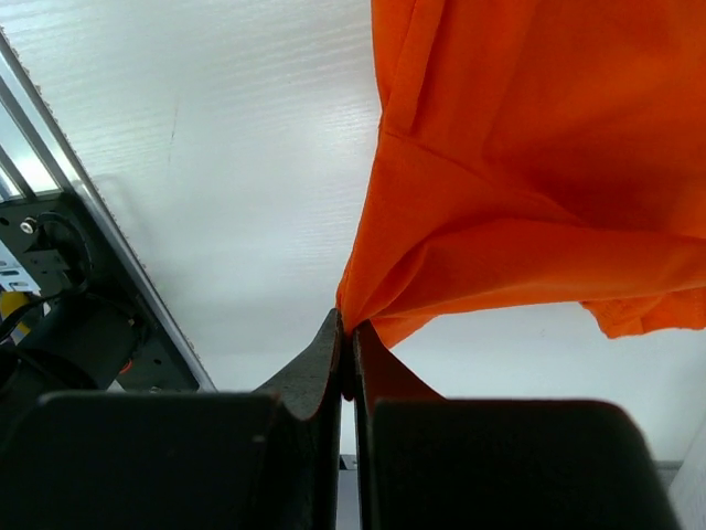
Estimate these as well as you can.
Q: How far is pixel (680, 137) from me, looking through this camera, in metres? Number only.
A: 0.191
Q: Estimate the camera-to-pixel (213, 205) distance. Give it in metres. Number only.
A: 0.263
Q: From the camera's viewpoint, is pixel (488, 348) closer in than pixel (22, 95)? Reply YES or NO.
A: NO
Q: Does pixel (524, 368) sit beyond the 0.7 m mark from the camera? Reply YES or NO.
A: NO
